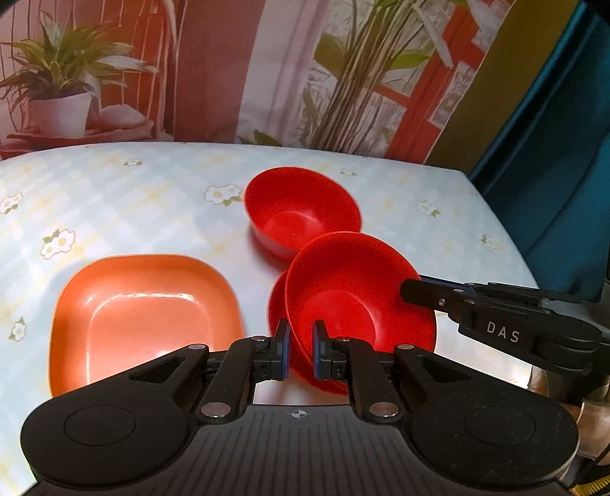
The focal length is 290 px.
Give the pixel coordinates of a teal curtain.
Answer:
(552, 152)

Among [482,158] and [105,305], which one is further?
[482,158]

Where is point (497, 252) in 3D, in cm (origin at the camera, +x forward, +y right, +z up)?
(40.7, 34.4, 0.9)

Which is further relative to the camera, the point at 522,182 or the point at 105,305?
the point at 522,182

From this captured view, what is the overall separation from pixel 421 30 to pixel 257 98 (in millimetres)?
291

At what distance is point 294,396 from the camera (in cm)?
20.9

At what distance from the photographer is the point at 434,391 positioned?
63 mm

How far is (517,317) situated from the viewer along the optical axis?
0.117m

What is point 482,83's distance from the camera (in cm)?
39.6

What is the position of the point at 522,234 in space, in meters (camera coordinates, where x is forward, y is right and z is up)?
(0.445, 0.451, 0.046)

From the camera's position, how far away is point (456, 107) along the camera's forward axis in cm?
43.6

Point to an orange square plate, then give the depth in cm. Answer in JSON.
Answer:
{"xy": [141, 309], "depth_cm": 20.0}

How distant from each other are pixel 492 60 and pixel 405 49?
20.8 cm

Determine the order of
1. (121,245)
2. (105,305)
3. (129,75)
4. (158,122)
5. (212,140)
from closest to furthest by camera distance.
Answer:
(105,305) < (121,245) < (129,75) < (158,122) < (212,140)

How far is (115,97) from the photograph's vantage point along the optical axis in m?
0.330

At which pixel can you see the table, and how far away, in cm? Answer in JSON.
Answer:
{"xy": [134, 198], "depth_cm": 28.0}

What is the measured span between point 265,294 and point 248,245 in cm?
5.7

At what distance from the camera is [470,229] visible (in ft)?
1.378

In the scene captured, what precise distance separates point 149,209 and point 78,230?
86 millimetres

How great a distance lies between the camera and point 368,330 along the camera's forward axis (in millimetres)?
212
